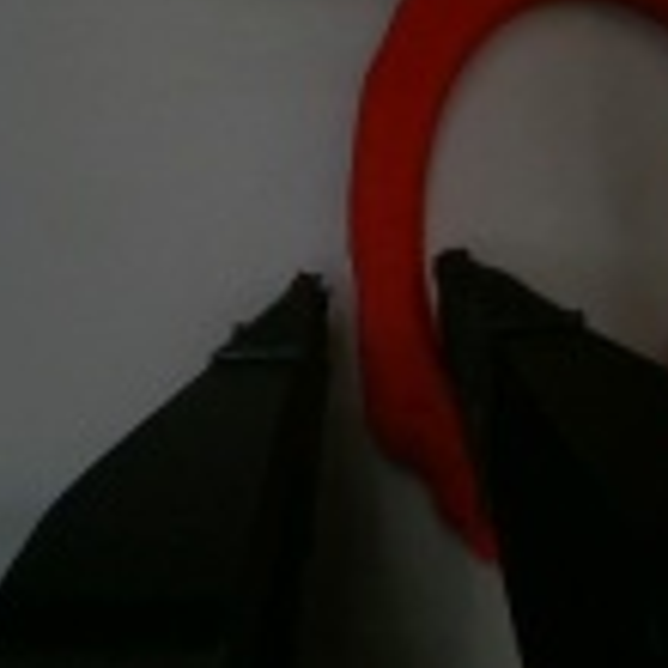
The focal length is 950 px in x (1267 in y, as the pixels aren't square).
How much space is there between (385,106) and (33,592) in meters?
0.08

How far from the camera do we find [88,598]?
0.253 ft

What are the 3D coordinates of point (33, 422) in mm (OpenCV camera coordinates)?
(-45, 10, 148)

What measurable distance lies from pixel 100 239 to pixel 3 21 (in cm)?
3.3

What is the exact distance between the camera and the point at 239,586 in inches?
3.15

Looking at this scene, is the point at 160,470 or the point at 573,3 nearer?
the point at 160,470

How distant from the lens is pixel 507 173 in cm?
14.8

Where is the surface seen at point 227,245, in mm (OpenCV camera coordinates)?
(-17, -11, 150)

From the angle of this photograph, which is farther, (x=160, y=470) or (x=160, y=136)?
(x=160, y=136)

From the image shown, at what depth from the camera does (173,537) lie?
8.4 centimetres

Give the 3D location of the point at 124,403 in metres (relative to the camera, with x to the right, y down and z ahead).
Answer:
(-0.032, 0.008, 0.148)

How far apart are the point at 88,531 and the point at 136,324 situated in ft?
0.22

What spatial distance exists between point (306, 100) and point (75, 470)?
0.06m

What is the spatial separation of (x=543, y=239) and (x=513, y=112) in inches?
0.64

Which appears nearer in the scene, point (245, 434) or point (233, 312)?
point (245, 434)

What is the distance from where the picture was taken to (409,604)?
0.14m

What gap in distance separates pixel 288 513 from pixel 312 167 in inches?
2.08

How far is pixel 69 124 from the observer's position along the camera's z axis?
0.503ft

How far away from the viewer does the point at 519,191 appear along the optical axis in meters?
0.15

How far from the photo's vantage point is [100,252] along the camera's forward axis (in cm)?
15.1

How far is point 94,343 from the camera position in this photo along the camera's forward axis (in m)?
0.15
